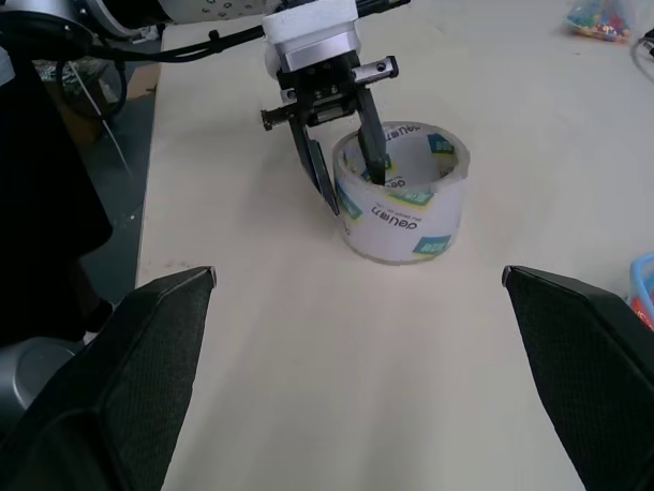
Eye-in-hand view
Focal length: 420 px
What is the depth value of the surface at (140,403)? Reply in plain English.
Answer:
About 6.4 cm.
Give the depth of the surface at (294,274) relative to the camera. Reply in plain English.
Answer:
It's roughly 28.4 cm from the lens.
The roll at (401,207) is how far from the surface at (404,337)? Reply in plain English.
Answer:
Approximately 7.5 cm.
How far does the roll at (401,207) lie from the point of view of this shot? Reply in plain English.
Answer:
24.6 cm, roughly.
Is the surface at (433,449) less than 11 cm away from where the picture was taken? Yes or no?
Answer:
No
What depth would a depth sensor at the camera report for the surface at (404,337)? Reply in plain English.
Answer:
That's 24.1 cm.
